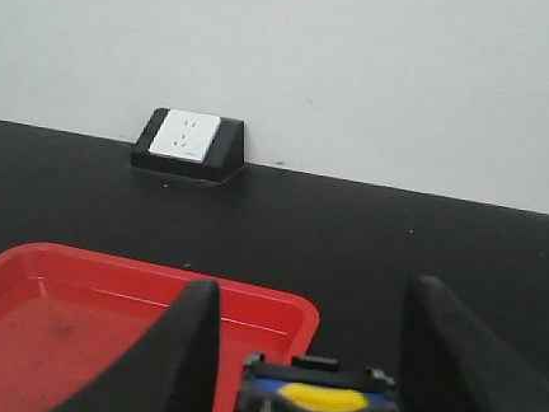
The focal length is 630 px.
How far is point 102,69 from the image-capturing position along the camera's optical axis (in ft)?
3.300

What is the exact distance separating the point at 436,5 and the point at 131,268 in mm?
500

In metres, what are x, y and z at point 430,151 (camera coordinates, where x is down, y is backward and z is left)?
(-0.076, -0.878, -0.221)

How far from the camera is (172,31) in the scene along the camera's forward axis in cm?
93.7

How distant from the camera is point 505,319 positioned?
0.632 metres

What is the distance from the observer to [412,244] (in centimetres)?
76.3

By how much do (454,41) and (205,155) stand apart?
1.252ft

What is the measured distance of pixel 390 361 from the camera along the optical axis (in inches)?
22.39

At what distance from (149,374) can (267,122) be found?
874 millimetres

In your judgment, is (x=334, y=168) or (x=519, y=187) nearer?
(x=519, y=187)

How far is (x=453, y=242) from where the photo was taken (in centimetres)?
77.3

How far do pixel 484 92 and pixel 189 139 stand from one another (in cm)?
42.4

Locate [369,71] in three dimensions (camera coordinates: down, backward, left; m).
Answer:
(-0.187, -0.859, -0.131)

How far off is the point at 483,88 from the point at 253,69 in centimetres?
32.9

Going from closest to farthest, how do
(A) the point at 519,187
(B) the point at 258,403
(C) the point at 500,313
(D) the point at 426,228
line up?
(B) the point at 258,403 < (C) the point at 500,313 < (D) the point at 426,228 < (A) the point at 519,187

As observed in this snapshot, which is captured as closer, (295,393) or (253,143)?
(295,393)

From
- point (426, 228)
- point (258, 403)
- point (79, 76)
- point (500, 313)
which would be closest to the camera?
point (258, 403)

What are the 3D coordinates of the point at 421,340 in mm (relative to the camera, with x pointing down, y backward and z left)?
(22, -106, -25)

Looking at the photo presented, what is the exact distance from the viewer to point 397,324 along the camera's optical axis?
2.024ft

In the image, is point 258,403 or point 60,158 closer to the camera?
point 258,403

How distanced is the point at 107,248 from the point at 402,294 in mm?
335

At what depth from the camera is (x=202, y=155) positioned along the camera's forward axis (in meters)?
0.913

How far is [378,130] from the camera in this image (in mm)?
891
